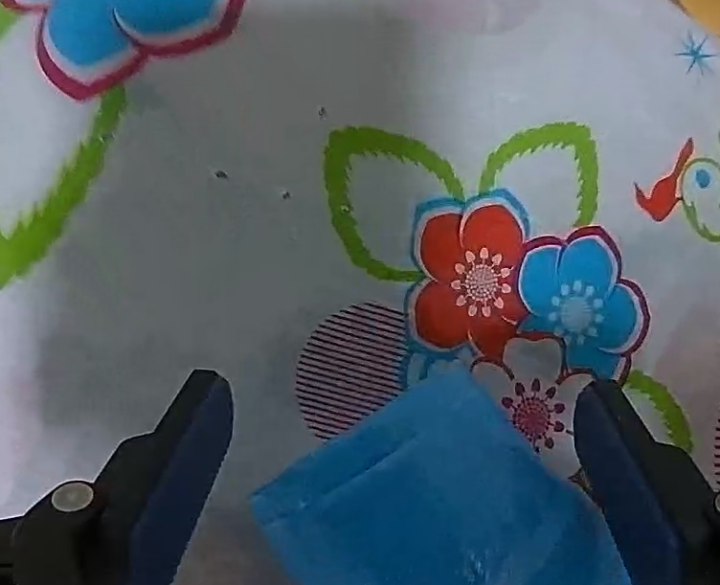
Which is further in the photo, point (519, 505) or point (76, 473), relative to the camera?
point (76, 473)

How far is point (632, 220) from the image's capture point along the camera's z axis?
0.155 metres

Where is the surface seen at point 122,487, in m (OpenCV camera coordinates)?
(-0.036, 0.030, 0.081)

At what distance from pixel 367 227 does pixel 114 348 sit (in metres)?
0.072

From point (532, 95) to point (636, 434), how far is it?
10.2cm

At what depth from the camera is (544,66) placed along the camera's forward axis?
156mm

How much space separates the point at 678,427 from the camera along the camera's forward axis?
0.152 m

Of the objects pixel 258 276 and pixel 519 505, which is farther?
pixel 258 276

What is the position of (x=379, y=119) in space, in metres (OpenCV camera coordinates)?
(0.005, -0.045, 0.150)

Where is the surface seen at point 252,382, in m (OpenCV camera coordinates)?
(-0.026, 0.022, 0.143)

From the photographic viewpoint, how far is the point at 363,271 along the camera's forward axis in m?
0.147

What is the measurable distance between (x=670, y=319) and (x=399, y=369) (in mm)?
81

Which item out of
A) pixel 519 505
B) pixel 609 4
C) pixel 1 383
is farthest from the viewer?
pixel 609 4

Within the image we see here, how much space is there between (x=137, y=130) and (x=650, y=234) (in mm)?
146

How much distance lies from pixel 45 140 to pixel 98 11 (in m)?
0.040

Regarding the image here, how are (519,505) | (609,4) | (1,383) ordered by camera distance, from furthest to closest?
(609,4) > (1,383) > (519,505)

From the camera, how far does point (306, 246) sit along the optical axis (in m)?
0.146

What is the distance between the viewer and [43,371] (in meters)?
0.138

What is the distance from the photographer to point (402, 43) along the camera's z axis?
152 mm

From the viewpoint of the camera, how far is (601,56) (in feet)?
0.518

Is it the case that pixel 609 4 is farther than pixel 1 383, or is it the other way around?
pixel 609 4

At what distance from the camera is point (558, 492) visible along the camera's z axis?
116mm

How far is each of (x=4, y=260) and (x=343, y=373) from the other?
0.096 m
